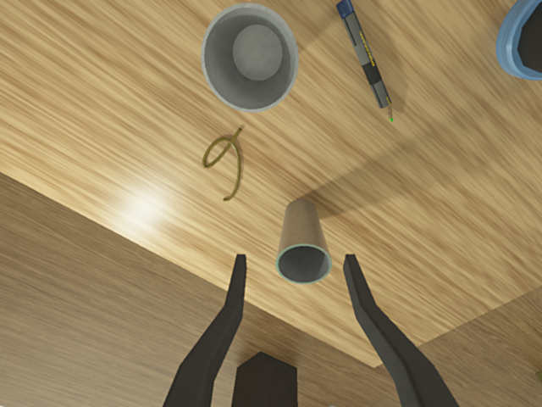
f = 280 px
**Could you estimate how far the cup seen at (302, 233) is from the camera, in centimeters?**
33.0 centimeters

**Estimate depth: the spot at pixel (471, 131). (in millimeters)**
342 millimeters

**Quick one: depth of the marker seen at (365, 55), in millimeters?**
293 millimeters

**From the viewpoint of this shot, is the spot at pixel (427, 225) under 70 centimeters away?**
Yes

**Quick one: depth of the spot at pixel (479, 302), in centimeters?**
50.6 centimeters

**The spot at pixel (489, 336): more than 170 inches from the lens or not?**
No

